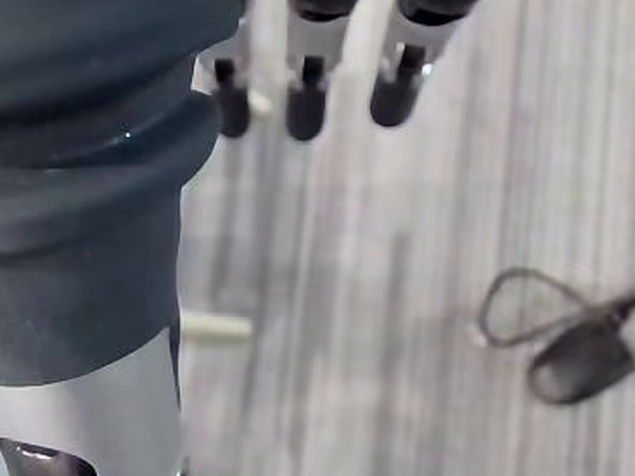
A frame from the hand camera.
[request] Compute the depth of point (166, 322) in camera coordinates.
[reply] Depth: 7.1 centimeters.
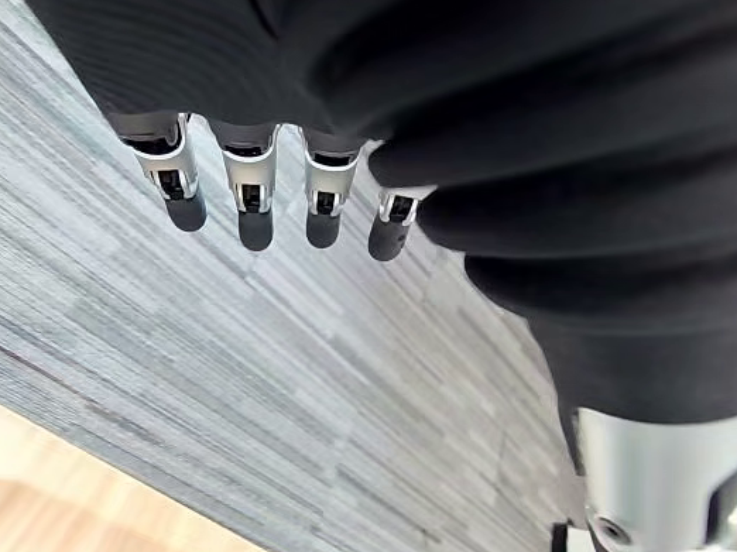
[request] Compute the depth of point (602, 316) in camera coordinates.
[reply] Depth: 8.4 centimeters.
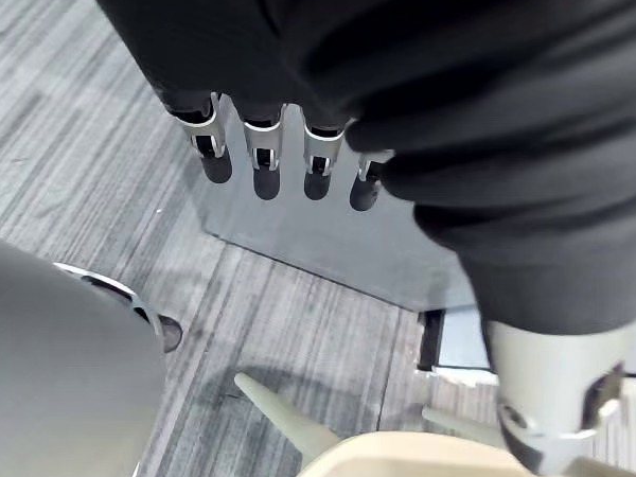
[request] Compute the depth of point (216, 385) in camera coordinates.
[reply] Depth: 57.4 centimeters.
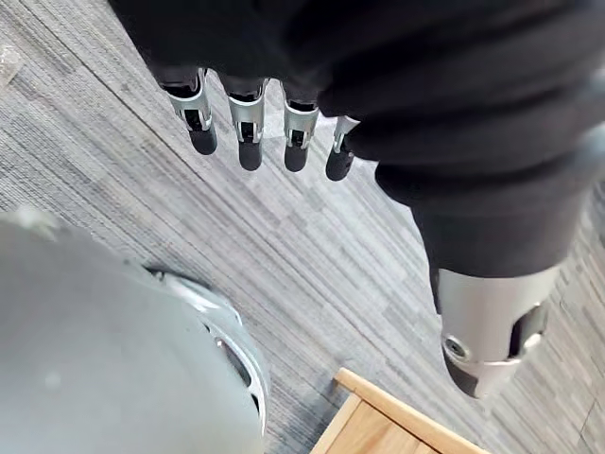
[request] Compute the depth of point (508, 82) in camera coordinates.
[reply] Depth: 5.2 centimeters.
